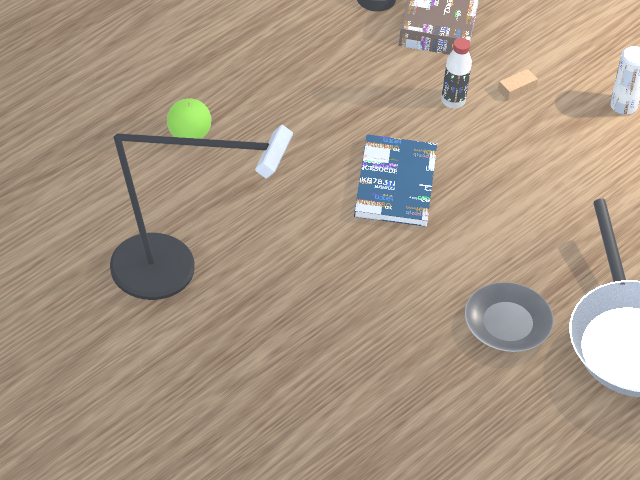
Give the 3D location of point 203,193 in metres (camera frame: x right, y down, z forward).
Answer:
(-0.208, -0.083, 3.622)

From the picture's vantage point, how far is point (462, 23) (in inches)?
152.93

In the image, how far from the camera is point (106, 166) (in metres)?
3.651

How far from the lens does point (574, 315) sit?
3435 mm

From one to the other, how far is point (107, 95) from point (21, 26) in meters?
0.248

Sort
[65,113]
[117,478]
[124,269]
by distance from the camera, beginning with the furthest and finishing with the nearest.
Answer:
[65,113] > [124,269] > [117,478]

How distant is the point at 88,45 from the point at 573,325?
109.3 centimetres

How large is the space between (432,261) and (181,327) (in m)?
0.462

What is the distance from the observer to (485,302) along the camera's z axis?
348.4 centimetres

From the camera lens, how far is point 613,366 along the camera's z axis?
3.416 metres

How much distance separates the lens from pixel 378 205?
3606 mm

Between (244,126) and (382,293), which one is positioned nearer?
(382,293)

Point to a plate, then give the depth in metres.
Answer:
(509, 316), 3.474 metres

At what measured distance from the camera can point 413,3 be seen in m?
3.913

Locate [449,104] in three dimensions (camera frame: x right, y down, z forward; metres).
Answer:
(0.242, -0.253, 3.794)

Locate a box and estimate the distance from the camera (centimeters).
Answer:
[517, 84], 381.5 centimeters

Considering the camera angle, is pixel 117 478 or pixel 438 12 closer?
pixel 117 478

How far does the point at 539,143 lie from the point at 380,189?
0.333 m

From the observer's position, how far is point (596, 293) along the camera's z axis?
3.473m
